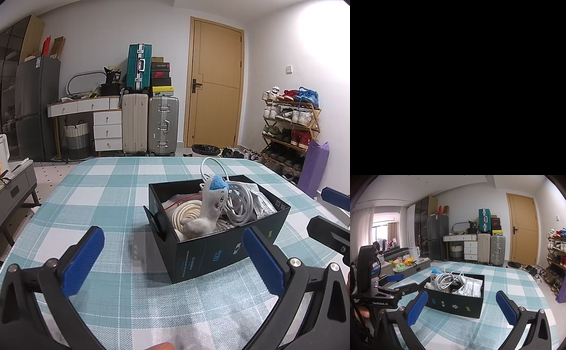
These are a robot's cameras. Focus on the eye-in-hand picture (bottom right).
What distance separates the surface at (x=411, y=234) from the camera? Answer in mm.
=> ~2689 millimeters
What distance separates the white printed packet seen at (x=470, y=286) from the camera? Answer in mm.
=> ~203 millimeters
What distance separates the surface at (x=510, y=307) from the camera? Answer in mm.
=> ~69 millimeters
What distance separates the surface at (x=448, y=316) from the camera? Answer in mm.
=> ~192 millimeters
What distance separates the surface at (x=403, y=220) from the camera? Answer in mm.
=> ~2456 millimeters
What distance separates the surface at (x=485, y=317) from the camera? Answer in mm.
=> ~186 millimeters
